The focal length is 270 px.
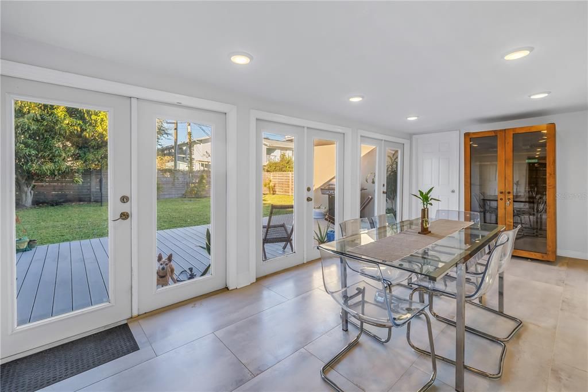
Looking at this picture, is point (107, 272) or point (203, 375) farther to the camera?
point (107, 272)

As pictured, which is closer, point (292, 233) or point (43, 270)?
point (43, 270)

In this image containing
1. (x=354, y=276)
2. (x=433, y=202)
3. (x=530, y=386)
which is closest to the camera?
(x=530, y=386)

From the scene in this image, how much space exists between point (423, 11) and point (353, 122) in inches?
111

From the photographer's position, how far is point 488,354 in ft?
6.34

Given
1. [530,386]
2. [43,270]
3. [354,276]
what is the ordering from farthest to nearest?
[354,276] → [43,270] → [530,386]

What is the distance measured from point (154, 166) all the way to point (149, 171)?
0.06 metres

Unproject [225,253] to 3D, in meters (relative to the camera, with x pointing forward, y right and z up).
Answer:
(3.02, -0.76, -0.64)

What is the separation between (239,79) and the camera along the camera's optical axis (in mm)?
2537

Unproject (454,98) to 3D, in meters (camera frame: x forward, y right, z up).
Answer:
(3.17, 1.87, 1.13)

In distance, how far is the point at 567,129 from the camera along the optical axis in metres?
3.96

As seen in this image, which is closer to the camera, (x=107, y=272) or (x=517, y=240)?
(x=107, y=272)

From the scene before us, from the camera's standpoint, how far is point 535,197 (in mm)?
3990

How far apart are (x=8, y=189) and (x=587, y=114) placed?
643 cm

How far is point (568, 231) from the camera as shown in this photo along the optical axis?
4.05 metres

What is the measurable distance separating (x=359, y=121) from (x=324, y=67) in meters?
2.25

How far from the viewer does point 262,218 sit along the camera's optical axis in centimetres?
338

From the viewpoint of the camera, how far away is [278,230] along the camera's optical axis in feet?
11.8

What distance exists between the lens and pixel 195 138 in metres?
2.77

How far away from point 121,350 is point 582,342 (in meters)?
3.42

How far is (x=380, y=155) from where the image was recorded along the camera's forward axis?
500 centimetres

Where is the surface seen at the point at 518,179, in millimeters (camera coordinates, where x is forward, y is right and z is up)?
(4082, 3374, 246)

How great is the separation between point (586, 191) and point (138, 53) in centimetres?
575
